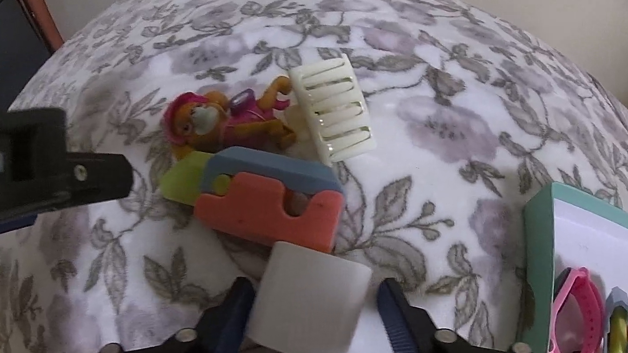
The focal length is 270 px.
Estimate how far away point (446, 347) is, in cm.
6.9
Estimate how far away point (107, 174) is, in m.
0.081
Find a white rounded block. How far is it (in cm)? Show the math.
Location: (308, 303)
Edge pixels: (258, 288), (357, 320)
Apparent size = √((357 - 258)² + (320 - 288)²) = 104 px
Real size ≈ 4.1 cm
Depth = focal length · real size / apparent size = 270 · 4.1 / 104 = 10.6 cm
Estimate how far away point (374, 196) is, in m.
0.144
